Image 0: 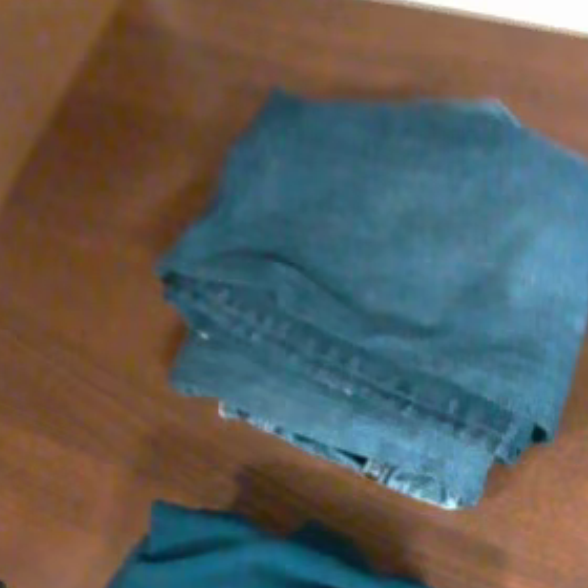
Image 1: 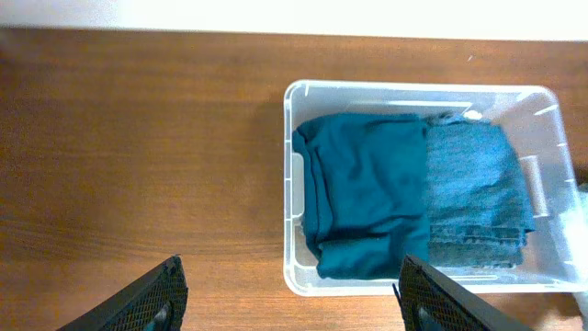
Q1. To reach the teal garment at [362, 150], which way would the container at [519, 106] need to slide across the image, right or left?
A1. Left.

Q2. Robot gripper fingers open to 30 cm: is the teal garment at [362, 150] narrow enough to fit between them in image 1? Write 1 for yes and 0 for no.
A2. 1

